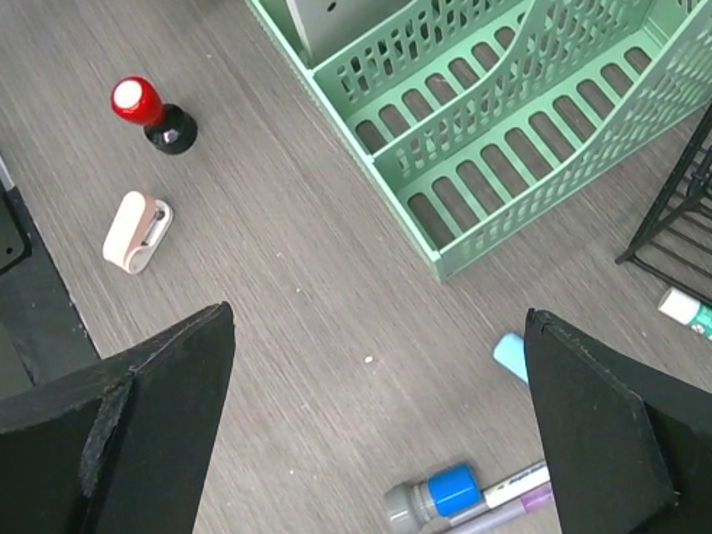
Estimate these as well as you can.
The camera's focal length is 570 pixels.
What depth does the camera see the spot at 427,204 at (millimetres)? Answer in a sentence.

The camera is separated from the spot at 427,204 by 453 millimetres.

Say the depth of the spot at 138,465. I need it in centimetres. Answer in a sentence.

Relative to the camera, the spot at 138,465 sits at a depth of 9.7 centimetres.

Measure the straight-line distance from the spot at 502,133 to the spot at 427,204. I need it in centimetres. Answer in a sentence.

The spot at 502,133 and the spot at 427,204 sit about 8.4 centimetres from each other.

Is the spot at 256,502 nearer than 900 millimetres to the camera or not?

yes

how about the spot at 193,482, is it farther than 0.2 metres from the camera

no

